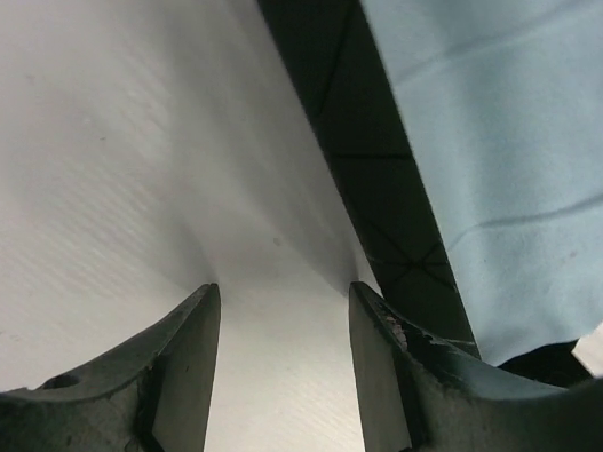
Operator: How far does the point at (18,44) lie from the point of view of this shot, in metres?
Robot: 0.108 m.
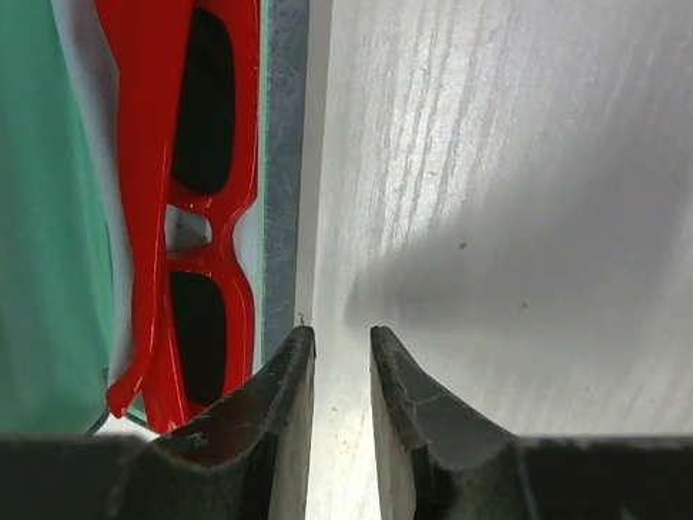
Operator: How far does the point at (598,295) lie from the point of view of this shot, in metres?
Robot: 0.125 m.
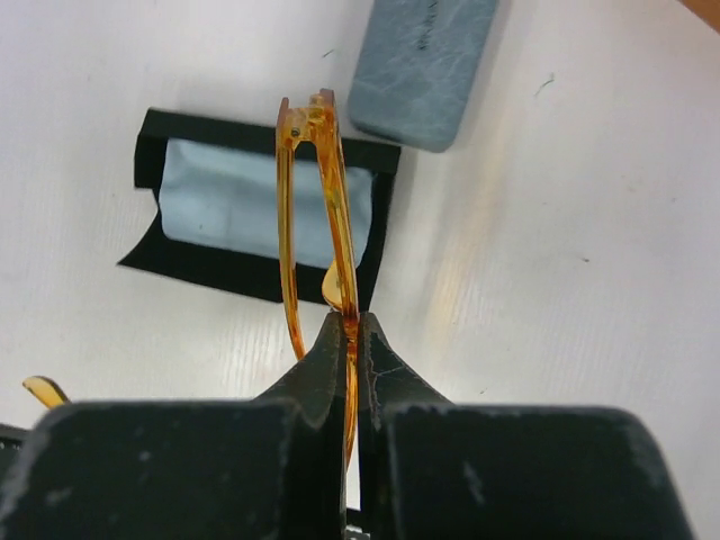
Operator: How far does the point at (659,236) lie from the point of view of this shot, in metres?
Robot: 0.272 m.
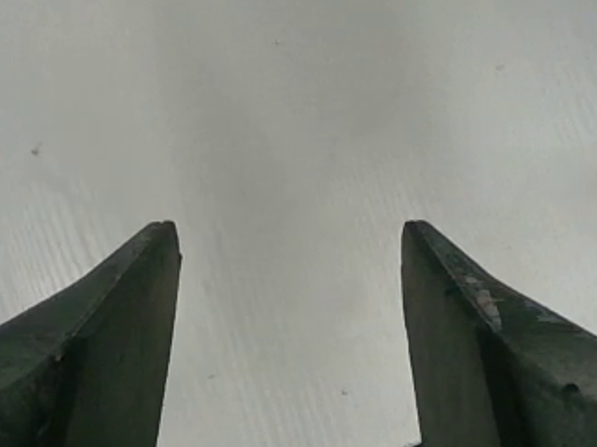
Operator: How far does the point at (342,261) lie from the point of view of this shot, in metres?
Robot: 0.326 m.
